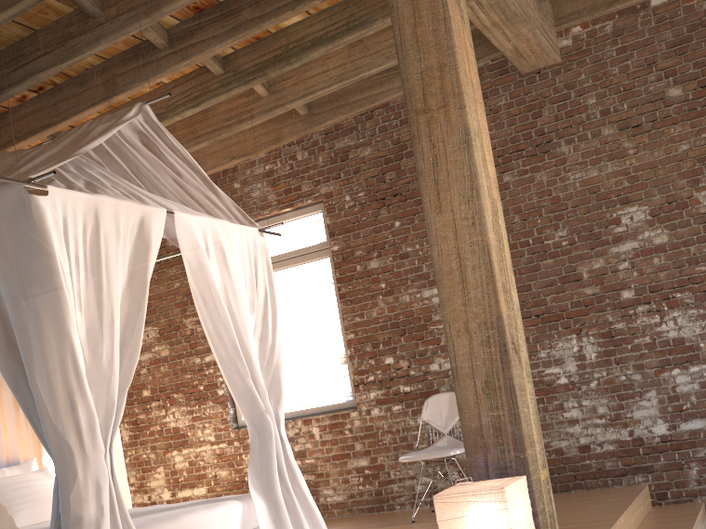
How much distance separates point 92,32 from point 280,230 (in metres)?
2.66

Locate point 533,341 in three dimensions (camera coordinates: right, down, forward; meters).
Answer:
(1.37, 0.58, 6.12)

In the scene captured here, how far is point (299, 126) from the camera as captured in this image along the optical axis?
717cm

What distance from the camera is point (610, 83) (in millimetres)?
6027

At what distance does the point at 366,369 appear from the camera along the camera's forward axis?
6755mm

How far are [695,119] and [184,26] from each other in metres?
3.50

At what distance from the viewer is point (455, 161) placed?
3714 mm

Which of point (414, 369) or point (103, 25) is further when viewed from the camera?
point (414, 369)

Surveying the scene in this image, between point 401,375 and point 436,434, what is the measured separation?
22.2 inches

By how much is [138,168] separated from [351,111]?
2459mm

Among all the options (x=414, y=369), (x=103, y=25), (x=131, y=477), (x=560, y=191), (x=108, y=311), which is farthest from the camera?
(x=131, y=477)

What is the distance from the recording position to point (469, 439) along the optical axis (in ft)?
11.7

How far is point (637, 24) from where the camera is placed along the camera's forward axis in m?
5.97

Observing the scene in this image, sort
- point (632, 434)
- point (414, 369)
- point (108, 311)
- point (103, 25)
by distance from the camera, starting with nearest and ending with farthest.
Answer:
point (108, 311)
point (103, 25)
point (632, 434)
point (414, 369)

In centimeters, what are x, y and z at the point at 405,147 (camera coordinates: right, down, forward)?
(42, -94, 675)

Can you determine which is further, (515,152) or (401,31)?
(515,152)

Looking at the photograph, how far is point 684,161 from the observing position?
574 centimetres

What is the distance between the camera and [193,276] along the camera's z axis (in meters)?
4.55

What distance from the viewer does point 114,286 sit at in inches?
154

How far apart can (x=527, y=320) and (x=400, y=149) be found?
1.76 m

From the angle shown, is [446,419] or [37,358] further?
[446,419]

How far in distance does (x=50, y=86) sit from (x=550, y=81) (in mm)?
3591

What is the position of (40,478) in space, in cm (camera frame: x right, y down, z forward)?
(-217, 149, 571)
